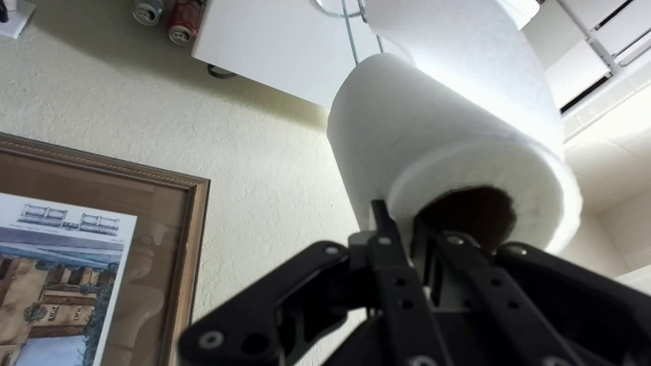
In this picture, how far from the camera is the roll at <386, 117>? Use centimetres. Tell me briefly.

The roll at <386, 117> sits about 17.6 cm away.

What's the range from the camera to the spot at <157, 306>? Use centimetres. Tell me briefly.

54.1 cm.

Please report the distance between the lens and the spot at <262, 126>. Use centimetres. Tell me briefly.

The depth is 85.3 cm.

